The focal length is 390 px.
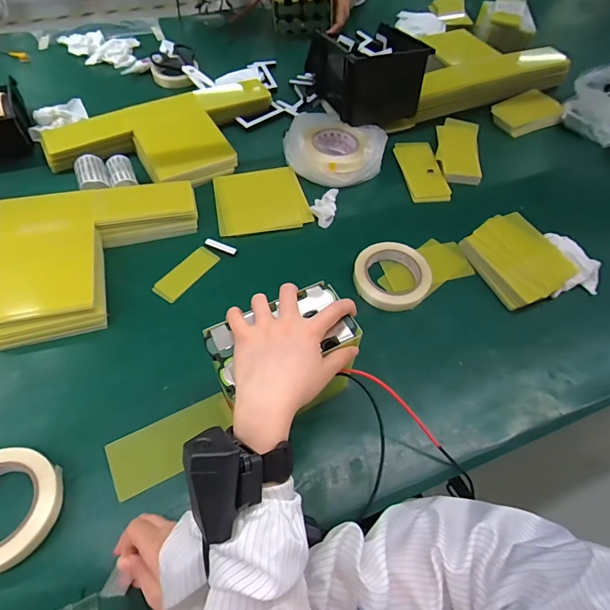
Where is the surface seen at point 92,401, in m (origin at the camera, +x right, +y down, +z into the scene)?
(-0.259, 0.117, 0.477)

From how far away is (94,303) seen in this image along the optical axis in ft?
1.67

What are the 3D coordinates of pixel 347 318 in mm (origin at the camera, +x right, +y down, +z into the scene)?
(42, 14, 388)

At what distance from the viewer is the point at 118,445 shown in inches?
17.55

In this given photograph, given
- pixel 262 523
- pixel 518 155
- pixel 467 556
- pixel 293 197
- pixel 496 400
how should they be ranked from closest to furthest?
pixel 262 523 < pixel 467 556 < pixel 496 400 < pixel 293 197 < pixel 518 155

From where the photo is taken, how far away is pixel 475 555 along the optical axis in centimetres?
34.5

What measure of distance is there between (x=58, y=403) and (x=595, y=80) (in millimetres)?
1070

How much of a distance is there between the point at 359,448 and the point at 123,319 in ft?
1.17

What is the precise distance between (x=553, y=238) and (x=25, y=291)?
0.76 metres

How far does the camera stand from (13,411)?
46.4cm

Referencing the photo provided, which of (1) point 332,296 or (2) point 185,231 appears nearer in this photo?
(1) point 332,296

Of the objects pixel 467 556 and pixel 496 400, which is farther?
pixel 496 400

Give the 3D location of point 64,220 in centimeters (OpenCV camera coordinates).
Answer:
(-34.3, -12.1, 55.9)

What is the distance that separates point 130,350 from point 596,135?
0.90 m

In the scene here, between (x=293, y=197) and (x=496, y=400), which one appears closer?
(x=496, y=400)

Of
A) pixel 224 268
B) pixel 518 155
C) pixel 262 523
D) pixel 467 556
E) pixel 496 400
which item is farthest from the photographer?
pixel 518 155

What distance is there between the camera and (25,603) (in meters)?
0.35

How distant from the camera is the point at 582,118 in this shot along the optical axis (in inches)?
30.53

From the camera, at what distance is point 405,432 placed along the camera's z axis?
469 mm

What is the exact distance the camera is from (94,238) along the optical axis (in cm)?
56.4

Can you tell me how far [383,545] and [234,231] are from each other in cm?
46.2

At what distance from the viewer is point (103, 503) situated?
1.364ft

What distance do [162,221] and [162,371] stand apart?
0.24m
